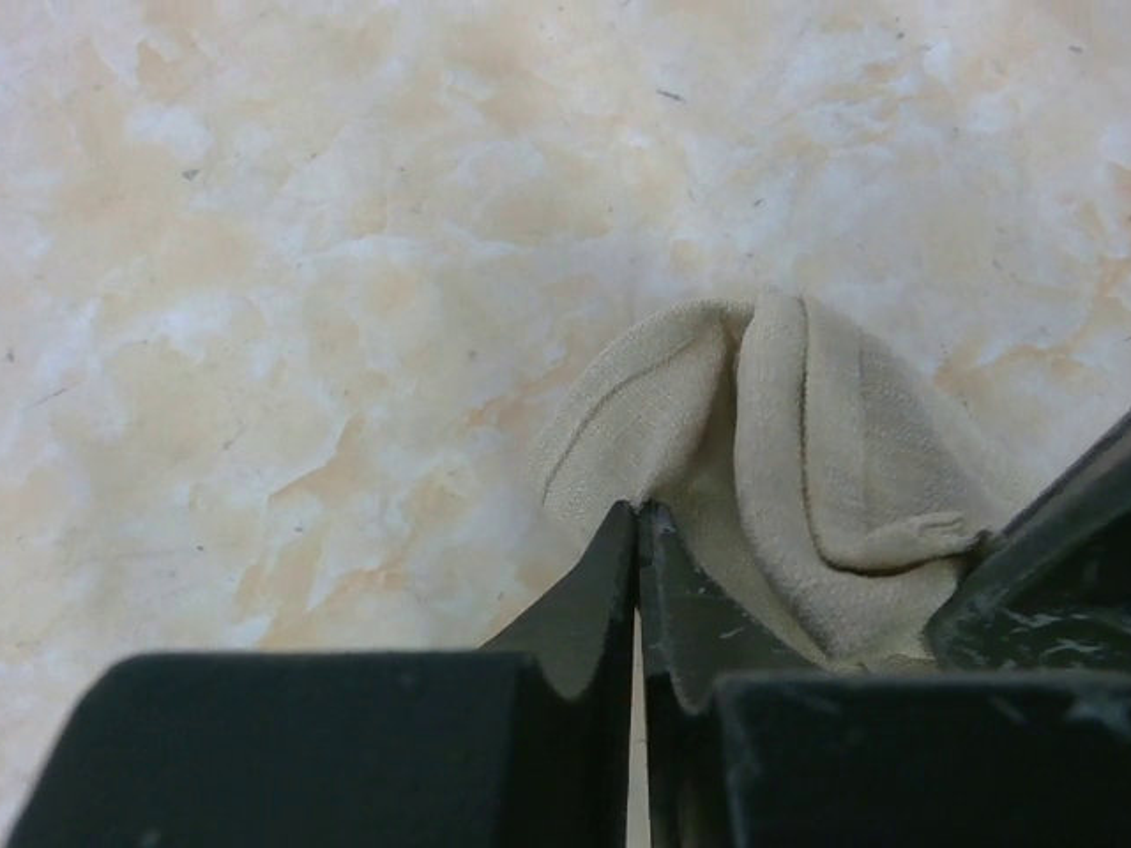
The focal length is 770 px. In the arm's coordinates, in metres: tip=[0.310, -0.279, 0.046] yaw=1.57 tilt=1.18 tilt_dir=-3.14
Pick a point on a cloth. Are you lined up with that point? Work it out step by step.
Cloth: pixel (744, 414)
Where the gripper would land, going straight down: (640, 545)
Gap right in the image ≈ 0.021 m
Gap up in the image ≈ 0.020 m
Image right, in the arm's axes = (cos(yaw), sin(yaw)) = (cos(1.57), sin(1.57)) = (0.001, 1.000)
Image up, in the arm's axes = (-sin(yaw), cos(yaw)) = (-1.000, 0.001)
Move = gap right × image right + gap up × image up = 0.021 × (0.001, 1.000) + 0.020 × (-1.000, 0.001) = (-0.020, 0.021) m
Goal = tip + move = (0.310, -0.279) + (-0.020, 0.021) = (0.290, -0.258) m
Length of the move = √((-0.020)² + 0.021²) = 0.029 m
Lined up (within 0.02 m)? 0.029 ≥ 0.02, so no
